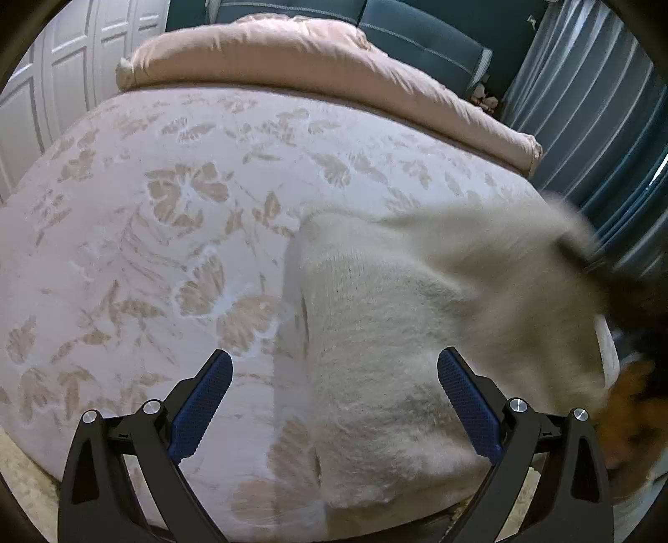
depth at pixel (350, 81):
595 mm
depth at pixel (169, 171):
296 mm
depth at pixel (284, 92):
577 mm
